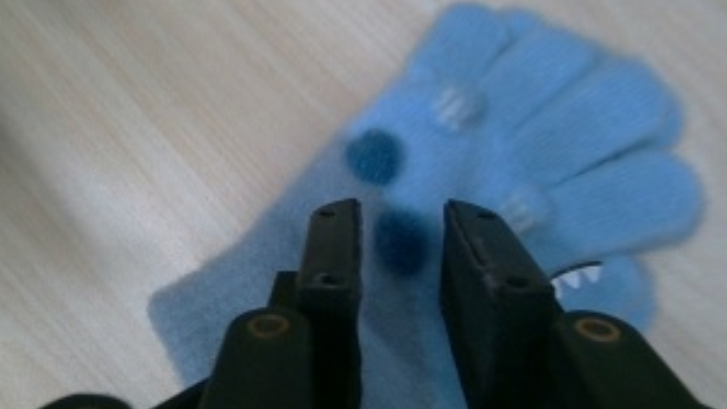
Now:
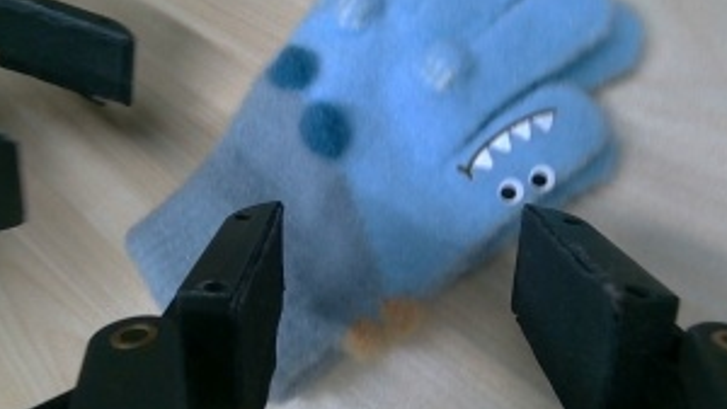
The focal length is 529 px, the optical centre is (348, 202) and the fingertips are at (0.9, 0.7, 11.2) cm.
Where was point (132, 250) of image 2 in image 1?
[151, 314]
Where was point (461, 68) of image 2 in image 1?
[543, 221]
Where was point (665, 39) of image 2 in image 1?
[713, 218]
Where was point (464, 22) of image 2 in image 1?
[554, 165]
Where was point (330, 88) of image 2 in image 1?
[416, 192]
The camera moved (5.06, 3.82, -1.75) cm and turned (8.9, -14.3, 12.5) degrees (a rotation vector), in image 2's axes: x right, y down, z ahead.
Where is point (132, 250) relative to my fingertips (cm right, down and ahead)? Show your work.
Same point in image 1: (151, 314)
Lens distortion: small
With the camera's turn undone = (151, 314) rotated by (-8.9, 14.3, -12.5) degrees = (322, 421)
Shift in x = 322 - 132 = 190 px
Pixels from centre = 322 - 348 = -26 px
Depth = (focal length * move right - pixels from centre * move ahead) / shift = (529 * 5.06 - (-26) * (-1.75)) / 190 = (2676.74 - 45.5) / 190 = 2631.24 / 190 = 13.8 cm
Right of the camera = (x - centre x) * depth / focal length = (132 - 348) * 13.8 / 529 = -5.6 cm
Down from the camera = (y - centre y) * depth / focal length = (250 - 202) * 13.8 / 529 = 1.3 cm
From the fingertips = (right, down, depth) - fingertips = (-5.6, 1.3, 13.8) - (0.9, 0.7, 11.2) = (-6.5, 0.6, 2.6) cm
Between the fingers? no
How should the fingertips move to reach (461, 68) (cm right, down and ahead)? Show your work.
Same point in image 1: (543, 221)
Lens distortion: small
With the camera's turn undone = (543, 221) rotated by (-8.9, 14.3, -12.5) degrees = (724, 247)
Shift in x = 724 - 461 = 263 px
Pixels from centre = 724 - 348 = 376 px
Depth = (focal length * move right - pixels from centre * move ahead) / shift = (529 * 5.06 - 376 * (-1.75)) / 263 = (2676.74 - (-658)) / 263 = 3334.74 / 263 = 12.7 cm
Right of the camera = (x - centre x) * depth / focal length = (461 - 348) * 12.7 / 529 = 2.7 cm
Down from the camera = (y - centre y) * depth / focal length = (68 - 202) * 12.7 / 529 = -3.2 cm
From the fingertips = (right, down, depth) - fingertips = (2.7, -3.2, 12.7) - (0.9, 0.7, 11.2) = (1.8, -3.9, 1.5) cm
Between the fingers? no
